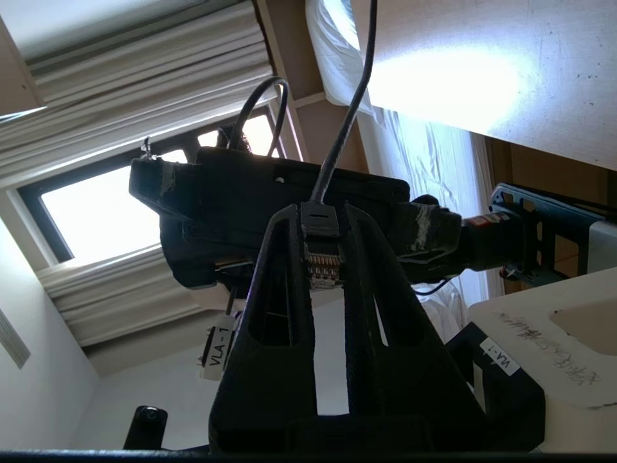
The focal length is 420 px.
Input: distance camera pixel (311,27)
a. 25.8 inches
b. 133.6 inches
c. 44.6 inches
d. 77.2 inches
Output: d. 77.2 inches
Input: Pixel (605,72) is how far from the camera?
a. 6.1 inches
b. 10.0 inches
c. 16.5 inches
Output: c. 16.5 inches
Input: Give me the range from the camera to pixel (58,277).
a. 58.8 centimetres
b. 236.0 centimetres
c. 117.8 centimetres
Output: b. 236.0 centimetres
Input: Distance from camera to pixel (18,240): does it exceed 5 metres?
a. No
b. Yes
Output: a. No
